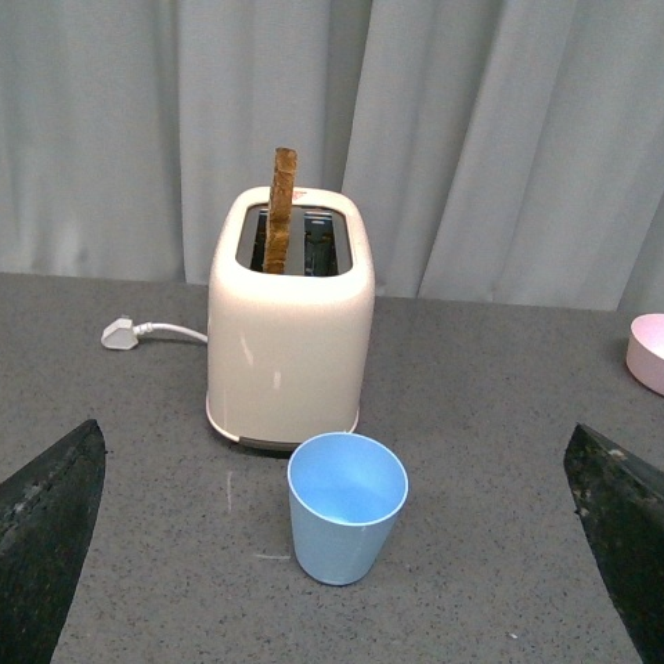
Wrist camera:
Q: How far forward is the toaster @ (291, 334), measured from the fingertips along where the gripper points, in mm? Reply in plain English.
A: Something like 278 millimeters.
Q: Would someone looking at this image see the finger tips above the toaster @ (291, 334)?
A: No.
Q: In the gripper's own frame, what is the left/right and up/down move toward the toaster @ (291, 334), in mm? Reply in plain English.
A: The gripper should go 2 millimeters to the left and 134 millimeters down.
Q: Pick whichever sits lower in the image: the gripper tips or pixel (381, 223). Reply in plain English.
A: In the image, the gripper tips appear lower than pixel (381, 223).
